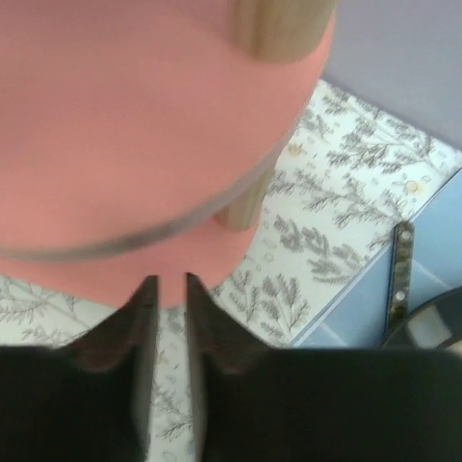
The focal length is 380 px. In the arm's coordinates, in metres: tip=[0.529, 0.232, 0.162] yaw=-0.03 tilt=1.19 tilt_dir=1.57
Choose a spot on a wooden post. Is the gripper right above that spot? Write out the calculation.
Wooden post: pixel (276, 31)
Spot straight below the gripper: (172, 283)
Offset right in the picture ~ 0.034 m
Offset up in the picture ~ 0.053 m
Picture right, in the arm's axes = (cos(yaw), sin(yaw)) = (cos(-0.03), sin(-0.03)) = (1.000, -0.030)
Picture up, in the arm's axes = (-sin(yaw), cos(yaw)) = (0.030, 1.000)
Move = offset right * picture right + offset up * picture up = 0.034 * (1.000, -0.030) + 0.053 * (0.030, 1.000) = (0.036, 0.052) m
Target = tip + move = (0.529, 0.232) + (0.036, 0.052) = (0.565, 0.284) m
Length of the move = sqrt(0.036**2 + 0.052**2) = 0.063 m
Lined up (within 0.02 m)? 0.063 >= 0.02, so no
